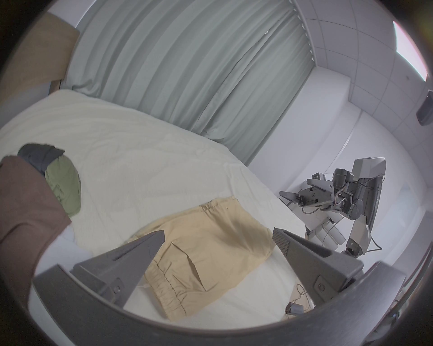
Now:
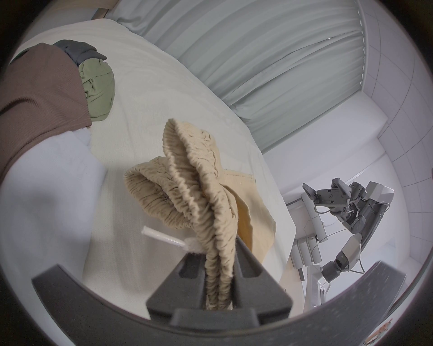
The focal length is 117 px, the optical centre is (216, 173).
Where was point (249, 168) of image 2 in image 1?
[229, 193]
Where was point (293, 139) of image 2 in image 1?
[271, 140]
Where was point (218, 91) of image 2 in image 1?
[185, 123]
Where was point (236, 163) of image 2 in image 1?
[211, 197]
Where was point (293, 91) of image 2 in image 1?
[253, 96]
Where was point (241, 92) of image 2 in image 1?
[206, 117]
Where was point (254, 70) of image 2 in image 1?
[210, 92]
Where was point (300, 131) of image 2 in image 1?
[275, 130]
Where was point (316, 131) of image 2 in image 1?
[289, 123]
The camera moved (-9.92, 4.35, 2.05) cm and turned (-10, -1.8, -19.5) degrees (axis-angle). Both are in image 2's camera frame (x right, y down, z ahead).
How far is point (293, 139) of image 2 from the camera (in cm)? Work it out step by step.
In image 1: (271, 140)
Lens distortion: too large to triangulate
Depth ≈ 184.4 cm
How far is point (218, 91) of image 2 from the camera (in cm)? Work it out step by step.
In image 1: (185, 123)
Lens distortion: too large to triangulate
Depth ≈ 109.0 cm
